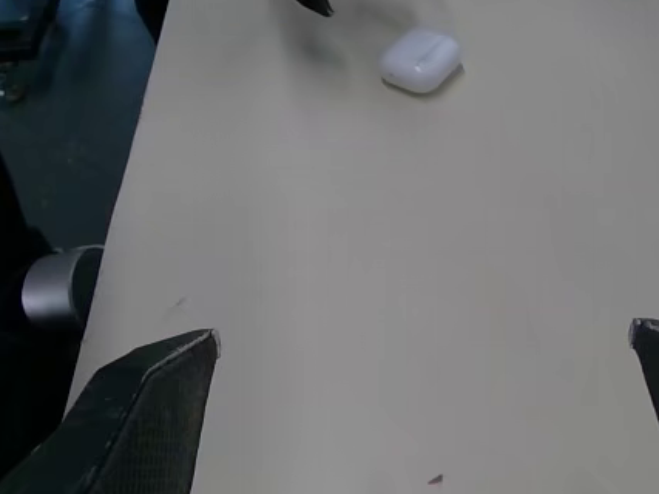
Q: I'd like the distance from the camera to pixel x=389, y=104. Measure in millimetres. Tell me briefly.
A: Roughly 382 mm.
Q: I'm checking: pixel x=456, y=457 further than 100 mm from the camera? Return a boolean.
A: True
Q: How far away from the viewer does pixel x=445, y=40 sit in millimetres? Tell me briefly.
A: About 393 mm.
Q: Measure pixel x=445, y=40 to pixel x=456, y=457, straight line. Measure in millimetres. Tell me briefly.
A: The distance is about 270 mm.
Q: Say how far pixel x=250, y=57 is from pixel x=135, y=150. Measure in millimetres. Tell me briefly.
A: That's roughly 102 mm.
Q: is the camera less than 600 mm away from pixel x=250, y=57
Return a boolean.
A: True
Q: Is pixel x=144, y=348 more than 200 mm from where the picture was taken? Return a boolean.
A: False
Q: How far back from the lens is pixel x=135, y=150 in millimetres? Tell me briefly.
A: The camera is 388 mm from pixel x=135, y=150.
